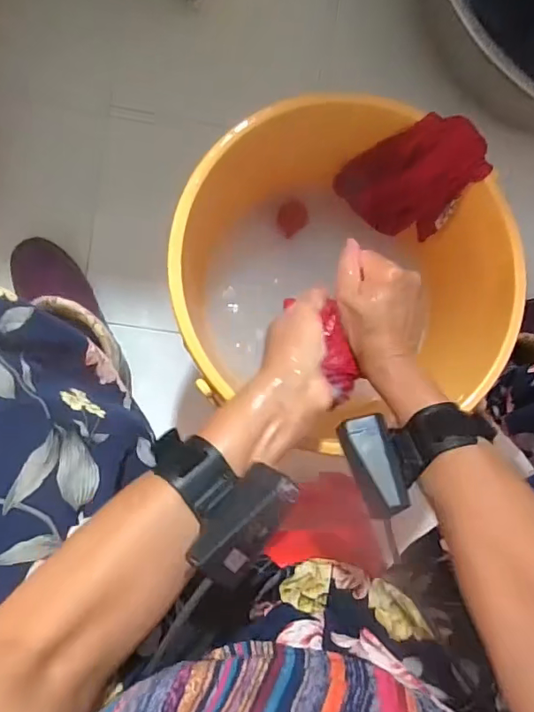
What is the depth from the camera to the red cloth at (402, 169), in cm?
52.1
